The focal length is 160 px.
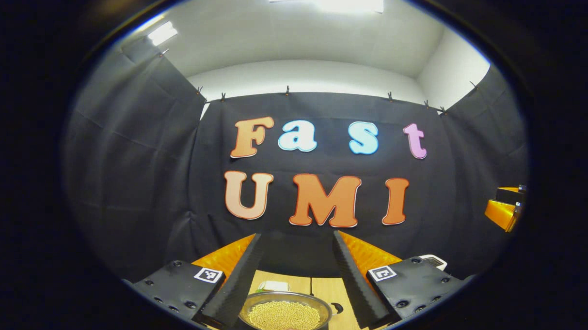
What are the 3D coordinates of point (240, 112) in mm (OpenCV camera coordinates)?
(-320, -352, 824)

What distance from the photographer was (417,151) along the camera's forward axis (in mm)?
637

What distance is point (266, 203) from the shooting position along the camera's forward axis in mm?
718

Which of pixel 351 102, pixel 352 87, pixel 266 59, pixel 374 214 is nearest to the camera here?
pixel 374 214

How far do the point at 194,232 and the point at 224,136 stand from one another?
2.377 feet

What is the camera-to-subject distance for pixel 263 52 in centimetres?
144.9

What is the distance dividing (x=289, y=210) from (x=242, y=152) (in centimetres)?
42.4

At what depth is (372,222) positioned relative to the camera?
62.8 cm

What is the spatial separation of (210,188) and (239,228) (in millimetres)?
305

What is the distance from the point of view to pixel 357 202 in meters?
0.653

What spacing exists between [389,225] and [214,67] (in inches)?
114.80

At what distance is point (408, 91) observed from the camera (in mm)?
1268

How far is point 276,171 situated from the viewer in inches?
28.91

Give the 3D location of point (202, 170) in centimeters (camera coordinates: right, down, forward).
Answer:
(-55.0, 3.9, 80.7)

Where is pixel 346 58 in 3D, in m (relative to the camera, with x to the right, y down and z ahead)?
(0.685, -1.560, 1.414)

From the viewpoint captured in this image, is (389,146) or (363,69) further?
(363,69)

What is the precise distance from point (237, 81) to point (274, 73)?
47.8 centimetres

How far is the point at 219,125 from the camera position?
2.752ft

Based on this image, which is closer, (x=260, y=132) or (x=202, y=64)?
(x=260, y=132)

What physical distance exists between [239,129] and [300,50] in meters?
1.585

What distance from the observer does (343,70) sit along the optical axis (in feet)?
4.691

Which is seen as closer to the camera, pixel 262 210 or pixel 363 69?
pixel 262 210

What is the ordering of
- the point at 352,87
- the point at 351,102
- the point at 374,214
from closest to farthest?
the point at 374,214 → the point at 351,102 → the point at 352,87
